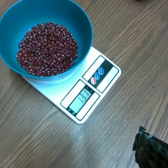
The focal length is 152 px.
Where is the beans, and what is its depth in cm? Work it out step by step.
Position in the image: (47, 48)
Opposite edges: (25, 69), (68, 31)
Size in pixels = √((68 - 25)² + (69 - 31)²) = 57 px
Real size ≈ 12.0 cm
Distance = focal length × real size / size in pixels = 152 × 12.0 / 57 = 32.0 cm
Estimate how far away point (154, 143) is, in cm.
7.8
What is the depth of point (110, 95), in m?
0.33
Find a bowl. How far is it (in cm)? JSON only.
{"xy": [8, 28], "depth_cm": 28.5}
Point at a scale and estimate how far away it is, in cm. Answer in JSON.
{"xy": [89, 94], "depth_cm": 31.4}
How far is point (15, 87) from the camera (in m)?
0.34
